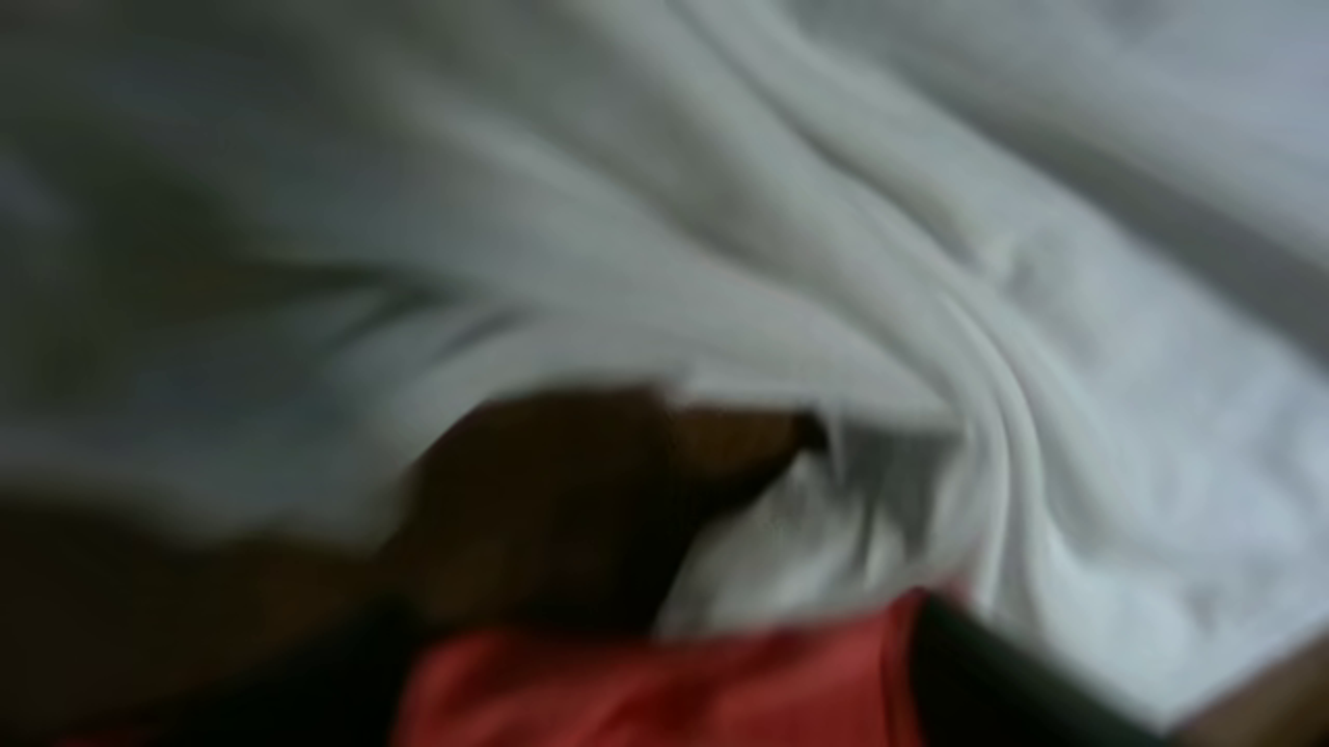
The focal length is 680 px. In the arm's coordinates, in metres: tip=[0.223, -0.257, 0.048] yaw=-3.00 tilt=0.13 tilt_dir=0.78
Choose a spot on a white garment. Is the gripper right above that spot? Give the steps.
White garment: at (381, 210)
Where the gripper would land: (686, 412)
Gap right in the picture: about -0.058 m
Gap up in the picture: about 0.042 m
Picture right, in the arm's axes = (cos(yaw), sin(yaw)) = (cos(-3.00), sin(-3.00)) = (-0.990, -0.141)
Picture up, in the arm's axes = (-sin(yaw), cos(yaw)) = (0.141, -0.990)
Move = gap right * picture right + gap up * picture up = -0.058 * (-0.990, -0.141) + 0.042 * (0.141, -0.990) = (0.063, -0.033) m
New position = tip + move = (0.223, -0.257) + (0.063, -0.033) = (0.286, -0.290) m
Distance to move = sqrt(0.063^2 + (-0.033)^2) = 0.071 m
Lined up (within 0.02 m)? 0.071 >= 0.02, so no
